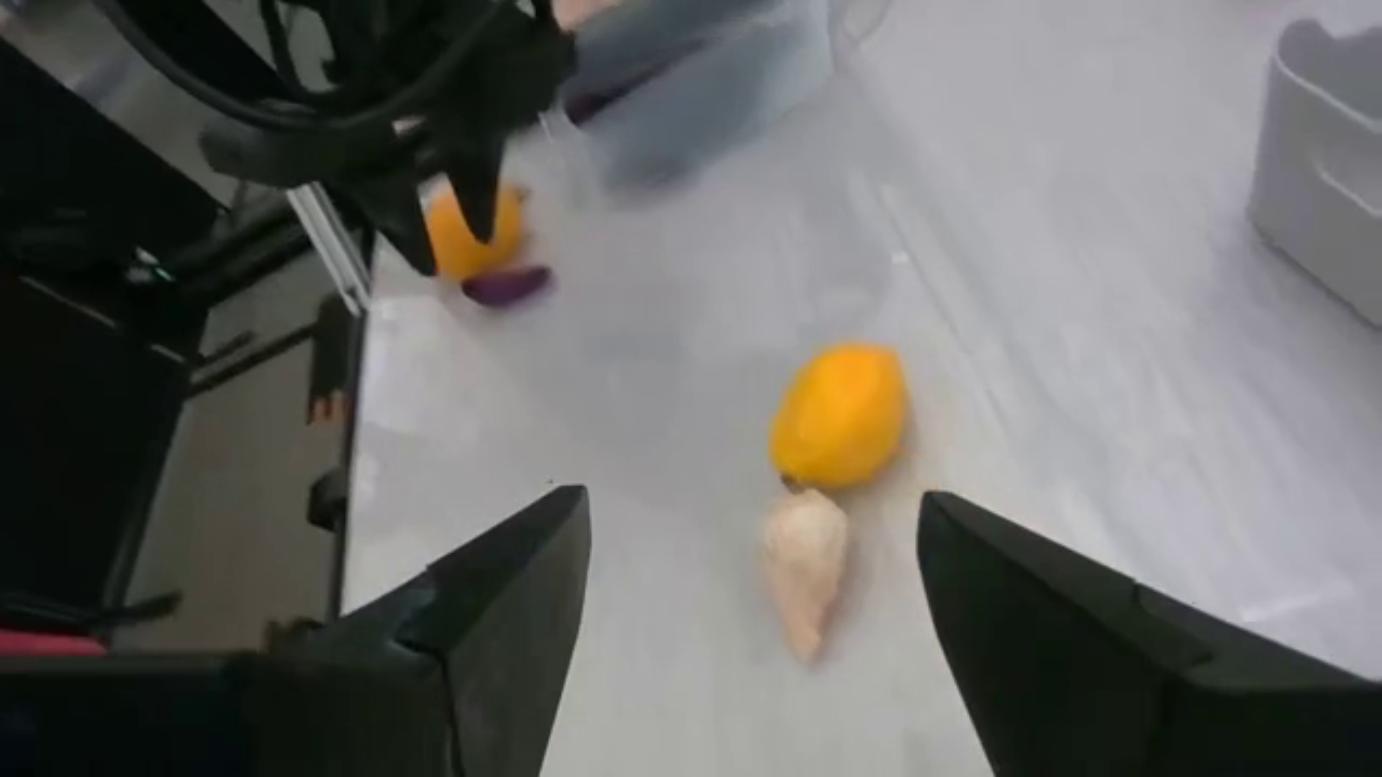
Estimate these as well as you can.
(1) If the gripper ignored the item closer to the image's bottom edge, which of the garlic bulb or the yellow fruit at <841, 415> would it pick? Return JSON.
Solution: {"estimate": "the yellow fruit"}
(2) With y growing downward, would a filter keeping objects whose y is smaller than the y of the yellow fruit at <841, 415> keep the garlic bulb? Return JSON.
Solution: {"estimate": "no"}
